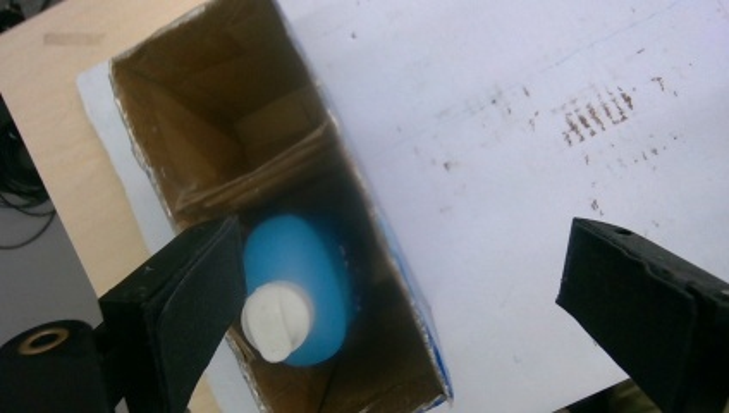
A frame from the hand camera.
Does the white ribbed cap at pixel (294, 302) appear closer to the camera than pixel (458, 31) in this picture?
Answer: Yes.
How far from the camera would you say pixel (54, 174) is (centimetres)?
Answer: Approximately 40.1 cm.
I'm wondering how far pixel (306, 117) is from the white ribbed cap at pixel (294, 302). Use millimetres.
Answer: Approximately 231 mm.
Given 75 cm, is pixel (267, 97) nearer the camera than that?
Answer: Yes.
